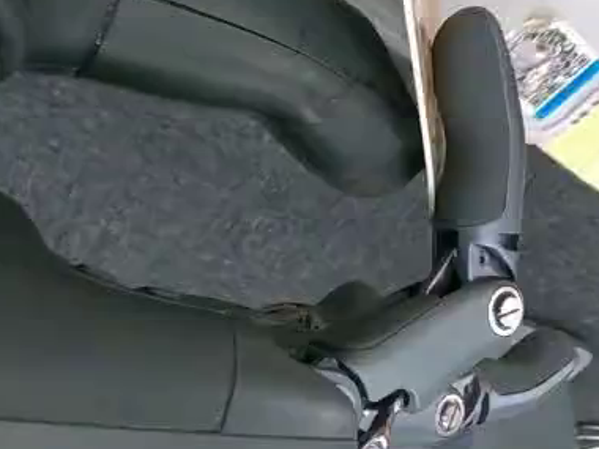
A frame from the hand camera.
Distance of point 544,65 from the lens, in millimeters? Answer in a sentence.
From the viewpoint of this photo, point 544,65 is 164 mm away.
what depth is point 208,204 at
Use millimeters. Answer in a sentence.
In camera coordinates, point 208,204 has a depth of 1210 mm.
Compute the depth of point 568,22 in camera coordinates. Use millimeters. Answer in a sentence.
Along the camera's viewing axis, point 568,22 is 156 mm out.
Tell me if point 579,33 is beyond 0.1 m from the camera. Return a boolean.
True
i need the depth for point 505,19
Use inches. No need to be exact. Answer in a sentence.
Point 505,19 lies at roughly 6 in from the camera.
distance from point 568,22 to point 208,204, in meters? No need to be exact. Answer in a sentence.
Point 568,22 and point 208,204 are 1.08 m apart.
